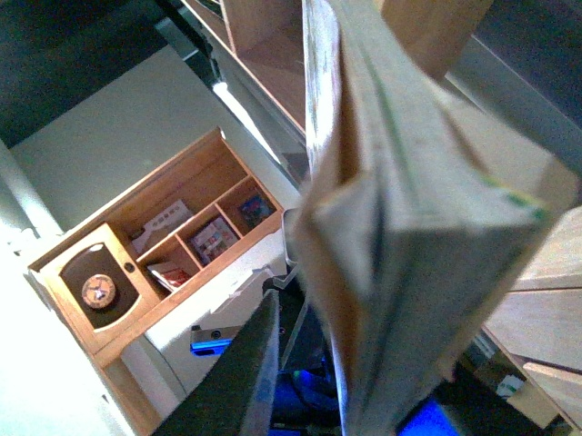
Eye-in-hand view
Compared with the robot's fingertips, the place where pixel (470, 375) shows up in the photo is lower.
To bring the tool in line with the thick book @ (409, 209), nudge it right.
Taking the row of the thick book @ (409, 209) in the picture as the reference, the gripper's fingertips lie below it.
